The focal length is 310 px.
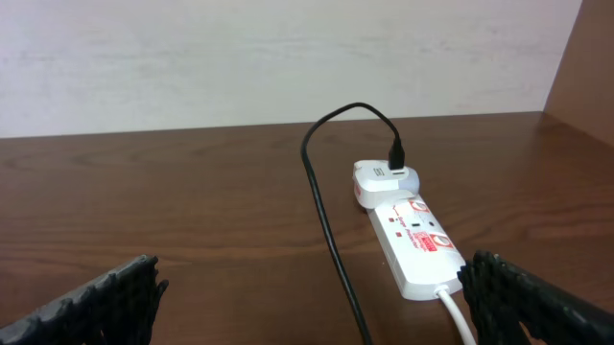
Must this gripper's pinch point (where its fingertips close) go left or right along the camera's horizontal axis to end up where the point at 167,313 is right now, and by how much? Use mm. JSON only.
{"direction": "left", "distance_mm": 118}

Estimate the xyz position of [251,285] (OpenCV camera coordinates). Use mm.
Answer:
(-49, 107, 291)

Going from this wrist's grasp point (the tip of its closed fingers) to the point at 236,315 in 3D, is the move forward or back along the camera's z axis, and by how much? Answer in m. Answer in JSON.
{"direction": "forward", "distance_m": 0.169}

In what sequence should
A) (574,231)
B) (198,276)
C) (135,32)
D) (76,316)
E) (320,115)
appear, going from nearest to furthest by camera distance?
(76,316)
(198,276)
(574,231)
(135,32)
(320,115)

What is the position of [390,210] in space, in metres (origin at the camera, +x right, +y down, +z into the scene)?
(0.094, 0.043, 0.337)

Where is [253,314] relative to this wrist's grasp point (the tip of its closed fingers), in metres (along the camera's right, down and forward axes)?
(-0.043, 0.088, 0.170)

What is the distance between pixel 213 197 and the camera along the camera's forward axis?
41.1 cm

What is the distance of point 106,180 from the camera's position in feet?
1.504

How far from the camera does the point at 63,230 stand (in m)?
0.365

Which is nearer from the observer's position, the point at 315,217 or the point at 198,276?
the point at 198,276

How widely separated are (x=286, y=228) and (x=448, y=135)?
0.363 metres

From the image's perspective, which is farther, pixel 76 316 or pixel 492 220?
pixel 492 220

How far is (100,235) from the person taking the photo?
35.7 centimetres

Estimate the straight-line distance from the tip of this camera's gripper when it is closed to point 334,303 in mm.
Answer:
196

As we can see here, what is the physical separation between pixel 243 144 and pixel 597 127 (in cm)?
61.5

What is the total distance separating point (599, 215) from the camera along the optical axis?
36.5cm

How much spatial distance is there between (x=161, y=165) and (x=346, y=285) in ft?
1.168

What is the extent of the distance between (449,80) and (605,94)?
0.801 ft

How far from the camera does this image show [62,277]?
0.307m

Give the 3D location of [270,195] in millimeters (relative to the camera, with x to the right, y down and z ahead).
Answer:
(-45, 33, 411)

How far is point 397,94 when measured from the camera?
1.956ft

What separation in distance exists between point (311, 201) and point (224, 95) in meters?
0.288

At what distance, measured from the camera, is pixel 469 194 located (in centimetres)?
40.5

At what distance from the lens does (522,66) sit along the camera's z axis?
0.590 metres

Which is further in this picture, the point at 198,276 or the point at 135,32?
the point at 135,32

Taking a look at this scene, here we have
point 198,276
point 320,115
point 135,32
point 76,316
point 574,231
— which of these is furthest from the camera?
point 320,115

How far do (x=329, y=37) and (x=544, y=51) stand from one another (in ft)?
1.345
